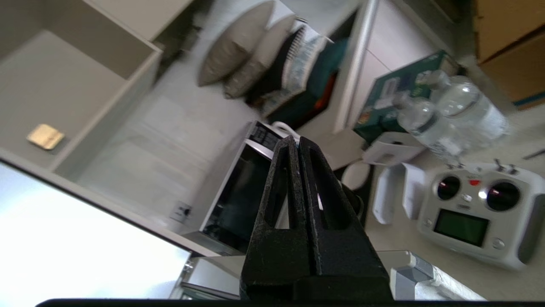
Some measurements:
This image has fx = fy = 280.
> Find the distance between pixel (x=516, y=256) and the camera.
Pixel (x=516, y=256) sits about 0.393 m away.
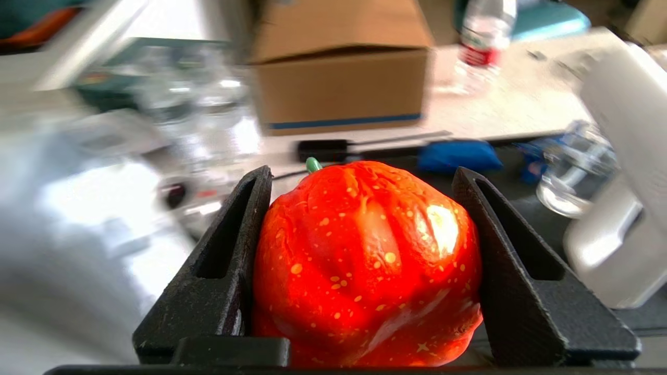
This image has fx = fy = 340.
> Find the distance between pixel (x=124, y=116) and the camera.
Pixel (x=124, y=116) sits about 0.614 m away.
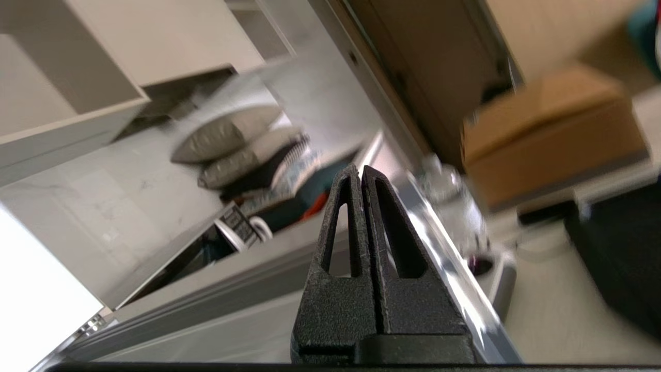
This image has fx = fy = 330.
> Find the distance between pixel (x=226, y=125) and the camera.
Pixel (x=226, y=125) sits about 1.700 m away.
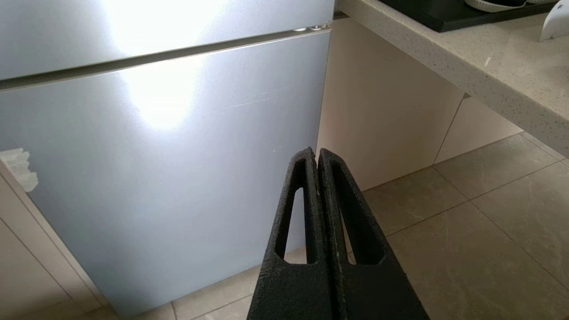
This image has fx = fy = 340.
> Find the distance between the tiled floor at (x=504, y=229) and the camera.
The tiled floor at (x=504, y=229) sits about 1.311 m away.
